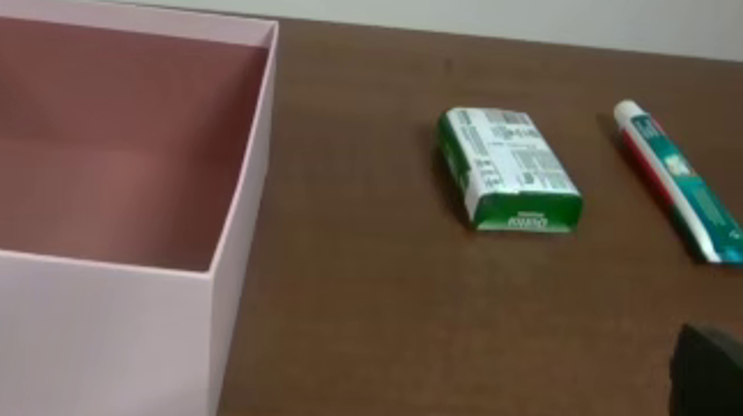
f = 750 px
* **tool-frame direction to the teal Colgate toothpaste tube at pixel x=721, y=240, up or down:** down
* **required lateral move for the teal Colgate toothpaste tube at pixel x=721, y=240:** right
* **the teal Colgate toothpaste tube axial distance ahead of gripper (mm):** 253
